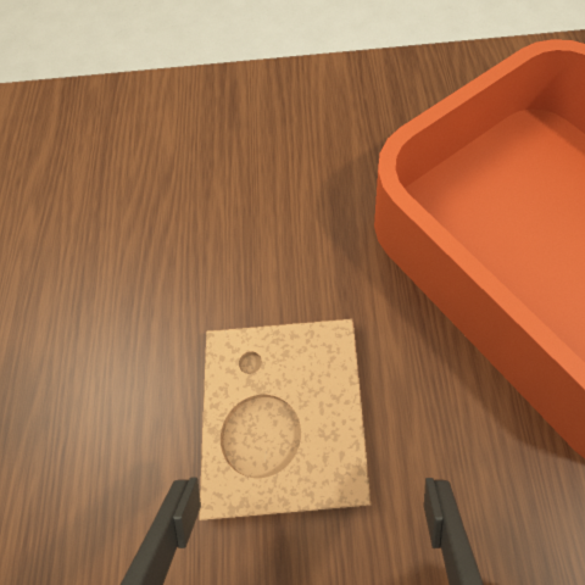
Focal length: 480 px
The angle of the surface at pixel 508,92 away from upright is 0 deg.
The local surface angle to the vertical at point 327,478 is 90 deg.
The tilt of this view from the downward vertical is 25 deg.
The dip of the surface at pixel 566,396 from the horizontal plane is 90 deg.
